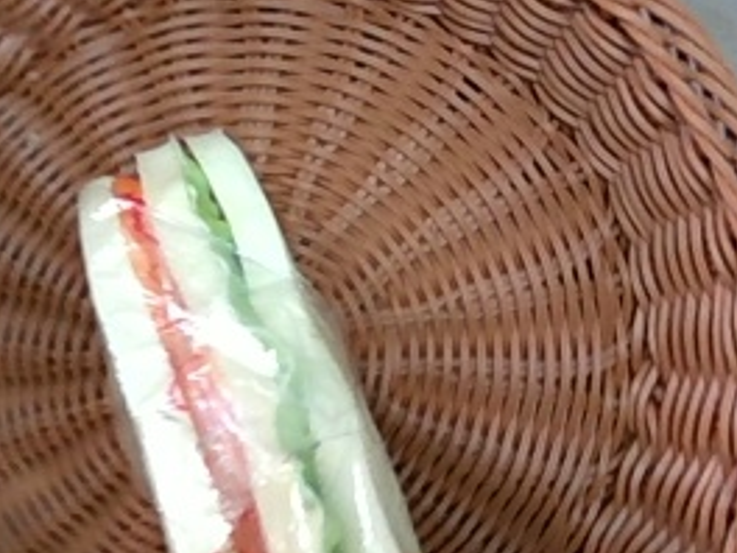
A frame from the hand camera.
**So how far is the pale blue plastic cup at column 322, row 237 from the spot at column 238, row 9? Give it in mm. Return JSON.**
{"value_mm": null}

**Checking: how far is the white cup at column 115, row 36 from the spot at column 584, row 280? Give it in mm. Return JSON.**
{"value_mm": null}

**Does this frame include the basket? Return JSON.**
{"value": true}

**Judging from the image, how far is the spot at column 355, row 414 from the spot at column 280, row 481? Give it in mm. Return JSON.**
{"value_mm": 25}

